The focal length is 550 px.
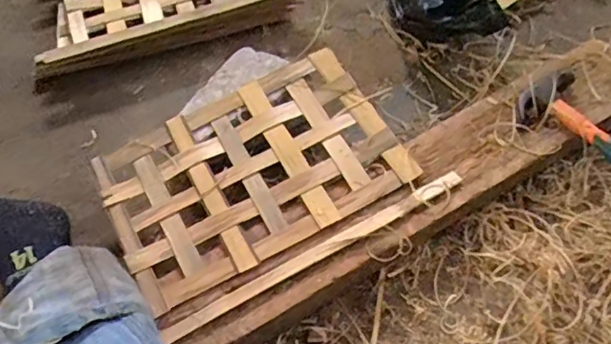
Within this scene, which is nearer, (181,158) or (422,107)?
(181,158)

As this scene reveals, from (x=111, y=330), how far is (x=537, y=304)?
0.446 metres

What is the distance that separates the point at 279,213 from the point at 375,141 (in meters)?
0.149

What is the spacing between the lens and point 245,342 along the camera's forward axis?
624 millimetres

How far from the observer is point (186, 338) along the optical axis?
57.9 centimetres

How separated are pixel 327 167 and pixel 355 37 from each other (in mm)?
274

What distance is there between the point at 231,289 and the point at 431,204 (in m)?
0.246

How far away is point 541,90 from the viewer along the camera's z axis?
68.4cm

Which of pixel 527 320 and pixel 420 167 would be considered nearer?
pixel 527 320

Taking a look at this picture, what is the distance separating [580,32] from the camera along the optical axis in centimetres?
78.3

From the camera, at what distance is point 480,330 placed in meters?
0.609

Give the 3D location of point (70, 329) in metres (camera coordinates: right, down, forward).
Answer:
(-0.221, 0.148, 0.516)

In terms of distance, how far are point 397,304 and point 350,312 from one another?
0.055 m

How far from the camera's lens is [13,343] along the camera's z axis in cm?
50.6

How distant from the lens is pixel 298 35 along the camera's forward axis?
2.832ft

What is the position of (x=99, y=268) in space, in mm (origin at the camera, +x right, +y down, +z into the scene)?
(-219, 102, 583)

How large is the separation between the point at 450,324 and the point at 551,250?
0.146 meters

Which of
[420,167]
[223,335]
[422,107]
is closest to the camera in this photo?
[223,335]

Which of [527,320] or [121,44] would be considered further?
[121,44]

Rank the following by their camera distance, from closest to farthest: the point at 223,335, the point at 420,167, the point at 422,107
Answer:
the point at 223,335, the point at 420,167, the point at 422,107

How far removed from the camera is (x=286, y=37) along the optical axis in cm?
86.4

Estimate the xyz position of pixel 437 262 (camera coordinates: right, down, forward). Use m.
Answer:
(0.157, 0.108, 0.654)

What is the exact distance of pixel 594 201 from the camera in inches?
26.36
